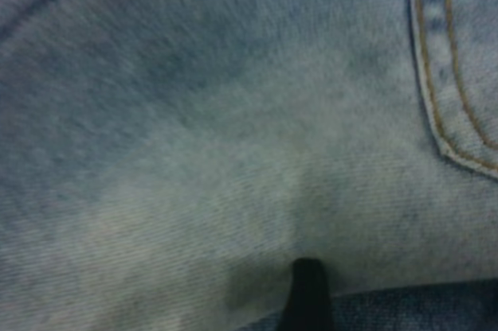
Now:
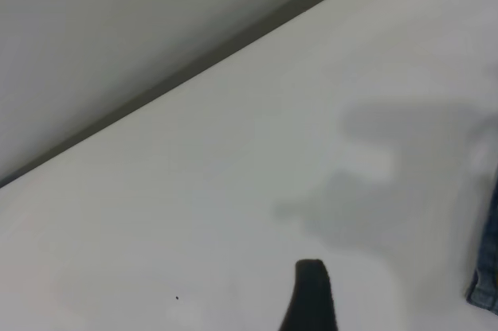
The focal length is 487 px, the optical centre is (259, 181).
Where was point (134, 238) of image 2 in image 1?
out of view
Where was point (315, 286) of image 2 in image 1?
on the gripper
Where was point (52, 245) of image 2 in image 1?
out of view
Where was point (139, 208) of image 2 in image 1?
out of view
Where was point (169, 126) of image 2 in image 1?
out of view
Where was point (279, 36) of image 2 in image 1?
out of view
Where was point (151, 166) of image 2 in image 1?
out of view
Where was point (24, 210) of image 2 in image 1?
out of view
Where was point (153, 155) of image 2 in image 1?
out of view
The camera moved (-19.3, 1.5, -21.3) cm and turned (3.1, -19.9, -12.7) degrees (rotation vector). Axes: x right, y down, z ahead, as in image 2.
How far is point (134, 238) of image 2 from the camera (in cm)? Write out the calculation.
Same point in image 1: out of view, so can't triangulate
Estimated depth ≈ 49.4 cm
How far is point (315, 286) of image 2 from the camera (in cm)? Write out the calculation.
Same point in image 1: it moves with the camera, so can't triangulate
Estimated depth ≈ 10.9 cm
